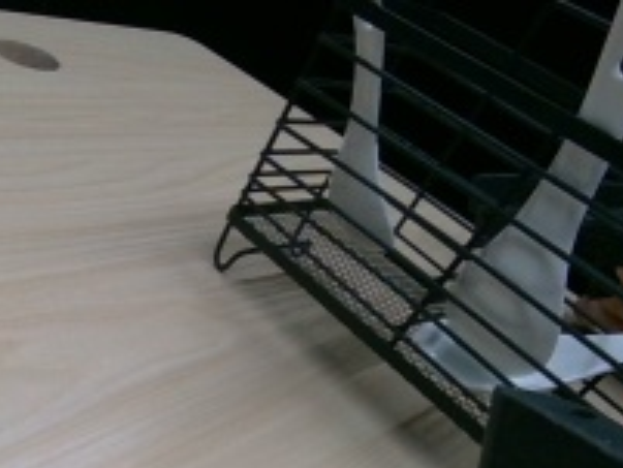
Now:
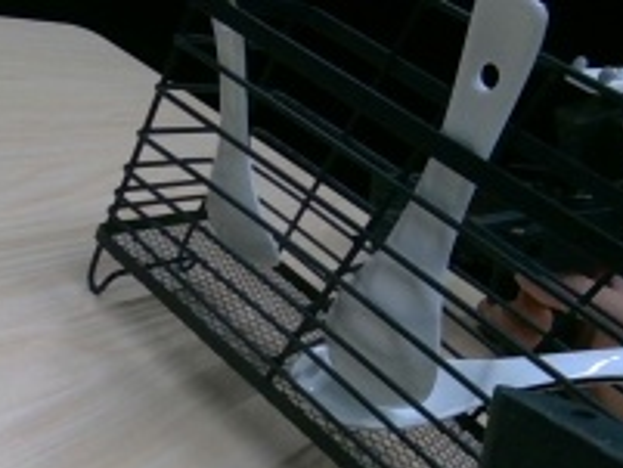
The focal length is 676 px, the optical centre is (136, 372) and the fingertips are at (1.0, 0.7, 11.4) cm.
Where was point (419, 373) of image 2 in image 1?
[542, 341]
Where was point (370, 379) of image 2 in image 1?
[495, 344]
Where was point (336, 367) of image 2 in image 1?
[460, 334]
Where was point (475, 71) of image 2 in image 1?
[616, 61]
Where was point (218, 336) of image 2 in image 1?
[346, 306]
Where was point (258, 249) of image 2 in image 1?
[385, 230]
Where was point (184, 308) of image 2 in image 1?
[312, 281]
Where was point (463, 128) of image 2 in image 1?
[599, 113]
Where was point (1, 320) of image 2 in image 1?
[143, 287]
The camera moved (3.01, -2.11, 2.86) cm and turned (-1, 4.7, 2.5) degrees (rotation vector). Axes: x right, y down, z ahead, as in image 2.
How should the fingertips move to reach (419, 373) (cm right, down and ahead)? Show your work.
In image 1: (542, 341)
Lens distortion: small
Corrected for the turn = (542, 341) rotated by (1, -4.7, -2.5) degrees = (468, 315)
Shift in y = 315 - 373 = -58 px
Pixels from centre = 315 - 372 = -57 px
Depth = (focal length · move down - pixels from centre · move ahead) / shift = (676 · (-2.11) - (-57) · 2.86) / (-58) = (-1426.36 - (-163.02)) / (-58) = -1263.34 / (-58) = 21.8 cm
Right of the camera = (x - centre x) · depth / focal length = (419 - 136) · 21.8 / 676 = 9.1 cm
Down from the camera = (y - centre y) · depth / focal length = (373 - 372) · 21.8 / 676 = 0.0 cm
From the fingertips = (right, down, depth) - fingertips = (9.1, 0.0, 21.8) - (1.0, 0.7, 11.4) = (8.1, -0.7, 10.4) cm
Between the fingers? no
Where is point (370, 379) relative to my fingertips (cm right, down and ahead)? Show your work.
In image 1: (495, 344)
Lens distortion: small
Corrected for the turn = (495, 344) rotated by (1, -4.7, -2.5) degrees = (425, 320)
Shift in y = 320 - 379 = -59 px
Pixels from centre = 320 - 372 = -52 px
Depth = (focal length · move down - pixels from centre · move ahead) / shift = (676 · (-2.11) - (-52) · 2.86) / (-59) = (-1426.36 - (-148.72)) / (-59) = -1277.64 / (-59) = 21.7 cm
Right of the camera = (x - centre x) · depth / focal length = (370 - 136) · 21.7 / 676 = 7.5 cm
Down from the camera = (y - centre y) · depth / focal length = (379 - 372) · 21.7 / 676 = 0.2 cm
From the fingertips = (right, down, depth) - fingertips = (7.5, 0.2, 21.7) - (1.0, 0.7, 11.4) = (6.5, -0.5, 10.3) cm
Between the fingers? no
